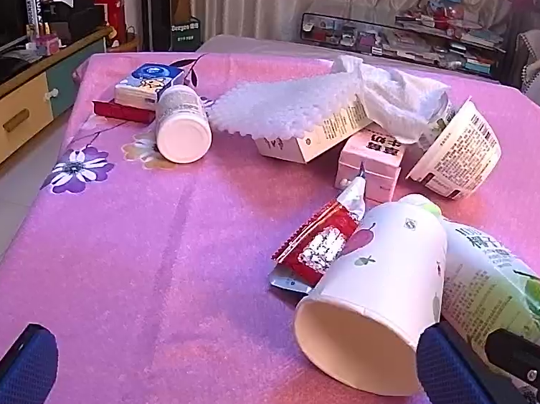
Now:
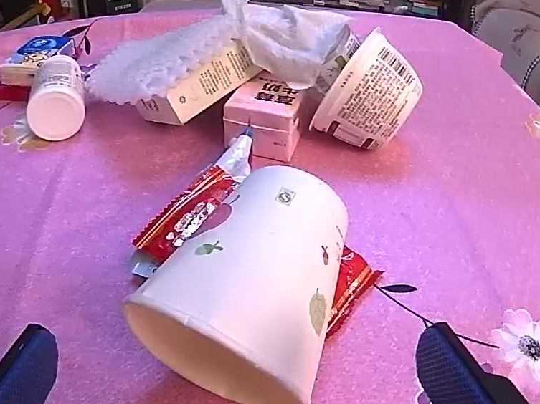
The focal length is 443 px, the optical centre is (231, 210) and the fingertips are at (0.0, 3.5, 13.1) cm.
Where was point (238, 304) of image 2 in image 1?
[392, 303]
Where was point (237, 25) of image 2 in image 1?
[359, 83]
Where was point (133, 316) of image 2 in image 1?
[305, 313]
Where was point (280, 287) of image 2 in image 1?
[416, 293]
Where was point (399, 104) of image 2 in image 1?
[484, 163]
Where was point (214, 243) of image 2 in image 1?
[368, 257]
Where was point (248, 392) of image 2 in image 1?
[380, 381]
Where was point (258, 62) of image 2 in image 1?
[371, 116]
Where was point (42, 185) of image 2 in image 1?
[174, 202]
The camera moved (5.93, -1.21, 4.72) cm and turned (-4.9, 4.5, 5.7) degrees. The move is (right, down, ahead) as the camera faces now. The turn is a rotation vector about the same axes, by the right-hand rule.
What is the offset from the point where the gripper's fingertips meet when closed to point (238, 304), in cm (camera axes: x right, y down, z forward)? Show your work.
Same point in image 1: (392, 303)
Lens distortion: too large to triangulate
Estimated depth ≈ 14.4 cm
Right of the camera = (x - centre x) × depth / focal length = (238 - 231) × 14.4 / 443 = 0.2 cm
Down from the camera = (y - centre y) × depth / focal length = (304 - 210) × 14.4 / 443 = 3.1 cm
Offset = (right, down, depth) - fingertips = (0.2, 3.1, 14.4) - (0.0, 3.5, 13.1) = (0.2, -0.4, 1.3) cm
Between the fingers? maybe
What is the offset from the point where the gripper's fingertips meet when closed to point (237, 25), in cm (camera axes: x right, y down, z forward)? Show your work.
Same point in image 1: (359, 83)
Lens distortion: too large to triangulate
Estimated depth ≈ 27.8 cm
Right of the camera ≈ 0.4 cm
Down from the camera ≈ -12.4 cm
Offset = (right, down, depth) - fingertips = (0.4, -12.4, 27.8) - (0.0, 3.5, 13.1) = (0.4, -15.9, 14.7) cm
Between the fingers? no
